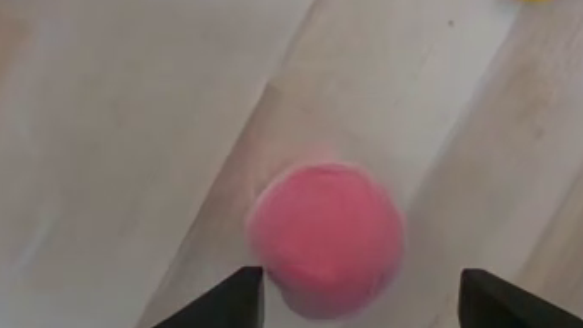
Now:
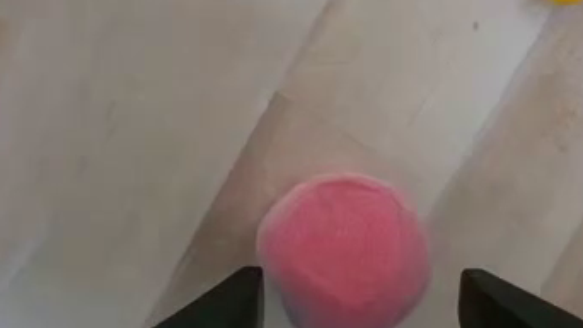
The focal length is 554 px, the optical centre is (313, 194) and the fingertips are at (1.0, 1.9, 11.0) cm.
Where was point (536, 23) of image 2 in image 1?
[507, 18]
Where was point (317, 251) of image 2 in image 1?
[304, 232]
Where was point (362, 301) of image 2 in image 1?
[345, 277]
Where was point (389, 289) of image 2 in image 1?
[370, 265]
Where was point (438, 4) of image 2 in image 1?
[417, 2]
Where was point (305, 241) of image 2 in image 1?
[294, 223]
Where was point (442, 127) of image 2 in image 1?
[422, 115]
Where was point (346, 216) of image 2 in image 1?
[331, 199]
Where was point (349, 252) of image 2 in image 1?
[334, 232]
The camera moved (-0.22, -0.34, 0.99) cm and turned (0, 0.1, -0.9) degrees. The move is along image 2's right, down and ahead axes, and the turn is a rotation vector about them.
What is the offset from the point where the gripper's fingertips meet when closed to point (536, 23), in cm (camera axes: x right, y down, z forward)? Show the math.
Same point in image 1: (507, 18)
Lens distortion: small
With the camera's turn undone = (507, 18) rotated by (0, -0.1, 0.9) degrees = (509, 21)
Shift in x = 509 - 536 = -27 px
Pixels from centre = 509 - 313 = 196 px
Depth = (focal length · move right - pixels from centre · move ahead) / shift = (554 · (-0.22) - 196 · 0.99) / (-27) = (-121.88 - 194.04) / (-27) = -315.92 / (-27) = 11.7 cm
Right of the camera = (x - centre x) · depth / focal length = (536 - 313) · 11.7 / 554 = 4.7 cm
Down from the camera = (y - centre y) · depth / focal length = (23 - 194) · 11.7 / 554 = -3.6 cm
From the fingertips = (right, down, depth) - fingertips = (4.7, -3.6, 11.7) - (1.0, 1.9, 11.0) = (3.7, -5.5, 0.7) cm
Would the fingertips close on that exact spot? no
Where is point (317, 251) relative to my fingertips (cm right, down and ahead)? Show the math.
Same point in image 1: (304, 232)
Lens distortion: small
With the camera's turn undone = (304, 232) rotated by (0, -0.1, 0.9) degrees = (302, 232)
Shift in y = 232 - 251 = -19 px
Pixels from centre = 232 - 194 = 38 px
Depth = (focal length · move down - pixels from centre · move ahead) / shift = (554 · (-0.34) - 38 · 0.99) / (-19) = (-188.36 - 37.62) / (-19) = -225.98 / (-19) = 11.9 cm
Right of the camera = (x - centre x) · depth / focal length = (317 - 313) · 11.9 / 554 = 0.1 cm
Down from the camera = (y - centre y) · depth / focal length = (251 - 194) · 11.9 / 554 = 1.2 cm
From the fingertips = (right, down, depth) - fingertips = (0.1, 1.2, 11.9) - (1.0, 1.9, 11.0) = (-0.9, -0.7, 0.9) cm
Would the fingertips close on that exact spot? maybe
